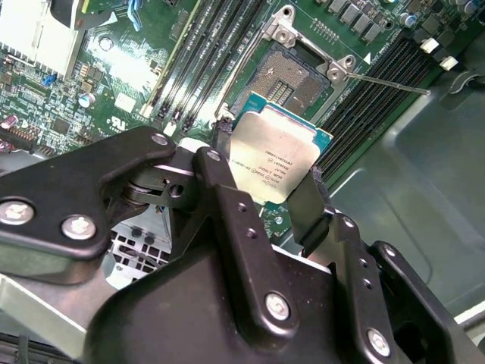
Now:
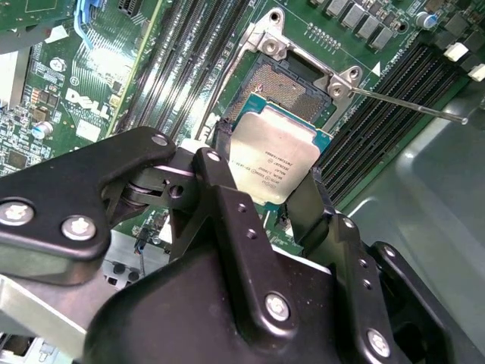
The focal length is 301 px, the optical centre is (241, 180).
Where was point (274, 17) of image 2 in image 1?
[286, 12]
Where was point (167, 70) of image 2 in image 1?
[197, 52]
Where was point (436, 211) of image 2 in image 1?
[412, 174]
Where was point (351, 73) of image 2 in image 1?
[346, 61]
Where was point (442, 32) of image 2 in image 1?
[419, 29]
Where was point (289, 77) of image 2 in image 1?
[296, 62]
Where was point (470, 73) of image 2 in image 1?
[441, 64]
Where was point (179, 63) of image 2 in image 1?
[207, 47]
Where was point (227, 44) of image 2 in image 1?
[247, 33]
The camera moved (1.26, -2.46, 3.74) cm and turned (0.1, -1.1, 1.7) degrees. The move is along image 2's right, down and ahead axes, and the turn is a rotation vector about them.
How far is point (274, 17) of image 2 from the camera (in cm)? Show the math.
Same point in image 1: (286, 12)
Lens distortion: small
Without the rotation = (286, 12) rotated by (-0.1, 1.1, -1.7) degrees = (287, 11)
Parallax in x = 287 − 274 = 13 px
Pixels from centre = 287 − 241 = 46 px
Depth = (focal length × move right − pixels from centre × move ahead) / parallax = (301 × 1.26 − 46 × 3.74) / 13 = (379.26 − 172.04) / 13 = 207.22 / 13 = 15.9 cm
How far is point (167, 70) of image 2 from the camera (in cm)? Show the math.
Same point in image 1: (197, 52)
Lens distortion: small
Without the rotation = (197, 52) rotated by (-0.1, 1.1, -1.7) degrees = (199, 54)
Parallax in x = 199 − 167 = 32 px
Pixels from centre = 199 − 241 = -42 px
Depth = (focal length × move right − pixels from centre × move ahead) / parallax = (301 × 1.26 − (-42) × 3.74) / 32 = (379.26 − (-157.08)) / 32 = 536.34 / 32 = 16.8 cm
